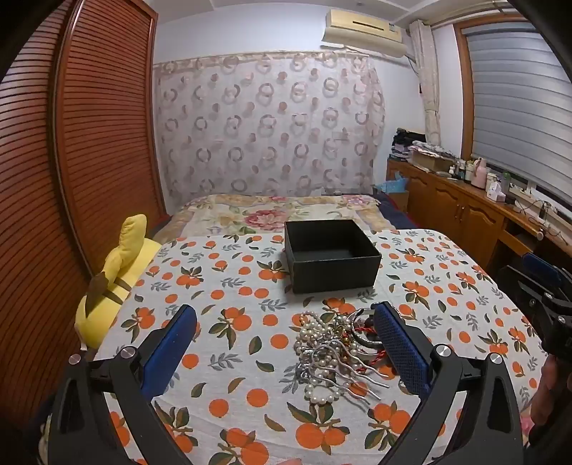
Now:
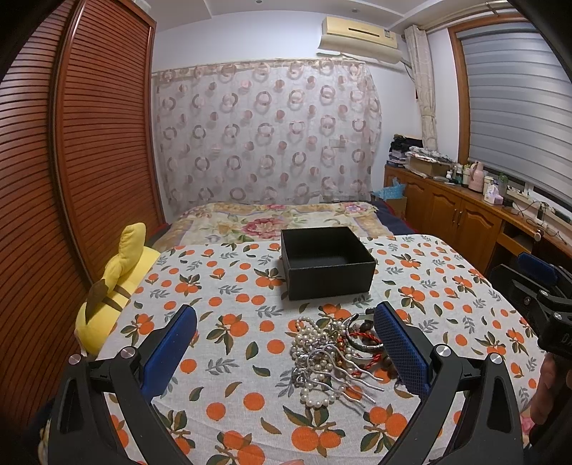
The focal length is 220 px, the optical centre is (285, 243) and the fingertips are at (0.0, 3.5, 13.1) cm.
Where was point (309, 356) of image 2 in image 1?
[314, 351]
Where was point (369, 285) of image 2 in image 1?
[373, 279]
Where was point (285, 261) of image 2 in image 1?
[289, 253]
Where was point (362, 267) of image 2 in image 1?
[367, 260]
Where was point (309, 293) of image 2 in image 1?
[313, 286]
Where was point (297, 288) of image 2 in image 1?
[302, 281]
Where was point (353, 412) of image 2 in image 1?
[357, 409]
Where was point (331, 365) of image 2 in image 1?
[335, 361]
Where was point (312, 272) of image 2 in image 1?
[317, 265]
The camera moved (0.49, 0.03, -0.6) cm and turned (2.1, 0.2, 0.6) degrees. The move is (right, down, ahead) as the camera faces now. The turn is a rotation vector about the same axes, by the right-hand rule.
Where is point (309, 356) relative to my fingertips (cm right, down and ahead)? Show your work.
Match in image 1: (314, 351)
Lens distortion: too large to triangulate
Estimated depth ≈ 20.8 cm
Right of the camera ≈ 2.5 cm
Down from the camera ≈ 11.8 cm
From the fingertips = (right, down, depth) − fingertips = (2.5, 11.8, 20.8) − (0.0, 3.5, 13.1) = (2.5, 8.3, 7.7) cm
Between the fingers? no
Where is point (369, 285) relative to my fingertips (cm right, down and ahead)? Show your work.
Match in image 1: (373, 279)
Lens distortion: small
Corrected for the turn = (373, 279) rotated by (-2.1, -0.2, -0.6) degrees = (373, 286)
Disparity in x = 373 − 369 = 4 px, too small to triangulate
Estimated depth ≈ 31.5 cm
Right of the camera ≈ 12.7 cm
Down from the camera ≈ 6.4 cm
From the fingertips = (right, down, depth) − fingertips = (12.7, 6.4, 31.5) − (0.0, 3.5, 13.1) = (12.7, 2.9, 18.4) cm
Between the fingers? no
